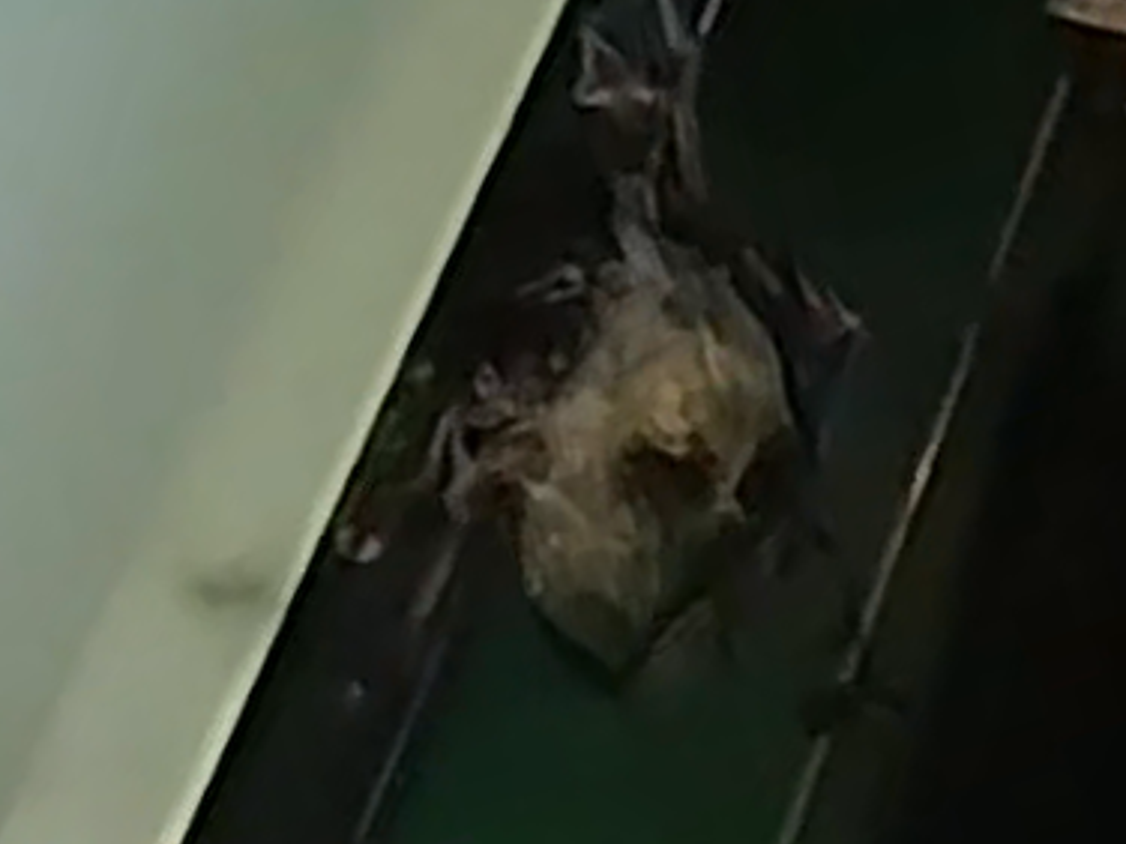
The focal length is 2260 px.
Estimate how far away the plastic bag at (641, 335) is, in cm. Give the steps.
Edges: (666, 0), (620, 680)
Real span: about 14.5 cm
Span in the image = sqrt((666 - 620)^2 + (680 - 0)^2) = 682 px
Distance from the camera = focal length * real span / span in the image = 2260 * 14.5 / 682 = 48.0 cm
